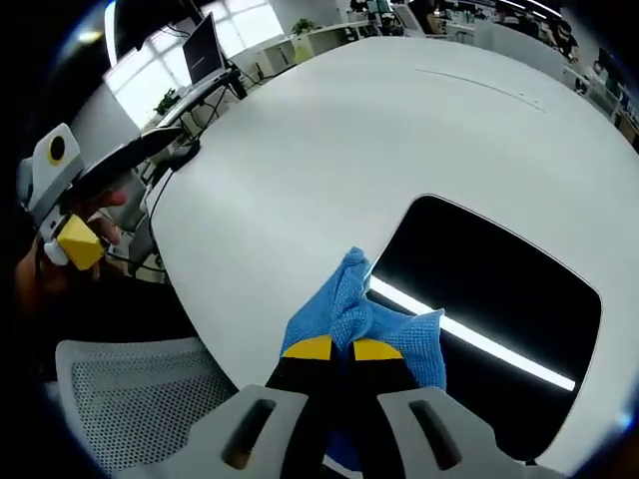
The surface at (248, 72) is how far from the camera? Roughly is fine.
2997 millimeters.

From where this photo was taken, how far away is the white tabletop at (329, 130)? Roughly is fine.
Roughly 252 millimeters from the viewpoint.

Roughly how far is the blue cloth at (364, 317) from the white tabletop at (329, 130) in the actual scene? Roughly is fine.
My estimate is 241 millimeters.

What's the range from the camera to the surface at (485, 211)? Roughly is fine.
I'd say 142 millimeters.

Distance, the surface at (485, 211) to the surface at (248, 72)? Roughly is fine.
It's about 4817 millimeters.

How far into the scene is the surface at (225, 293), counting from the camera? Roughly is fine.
179 millimeters or so.

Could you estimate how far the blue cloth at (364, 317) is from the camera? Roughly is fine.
103 millimeters.

